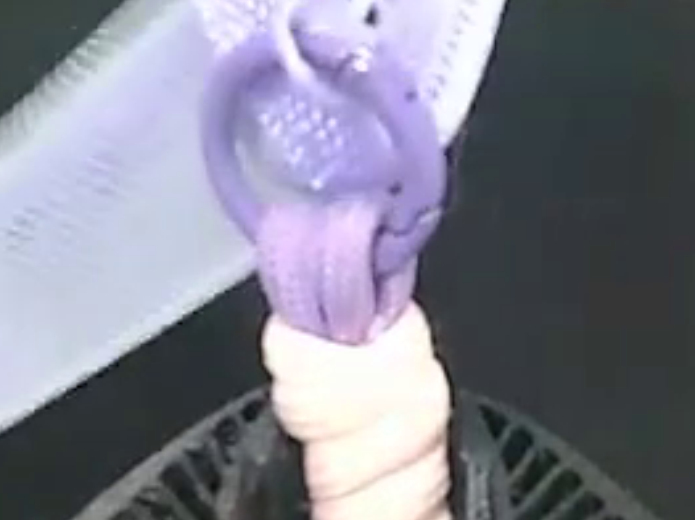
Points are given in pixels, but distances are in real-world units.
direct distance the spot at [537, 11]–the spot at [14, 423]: 19.4 cm
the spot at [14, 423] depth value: 31.0 cm
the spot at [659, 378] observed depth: 35.8 cm
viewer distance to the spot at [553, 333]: 35.2 cm
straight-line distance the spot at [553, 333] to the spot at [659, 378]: 3.7 cm
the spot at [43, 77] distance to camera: 32.9 cm
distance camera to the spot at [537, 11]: 36.9 cm
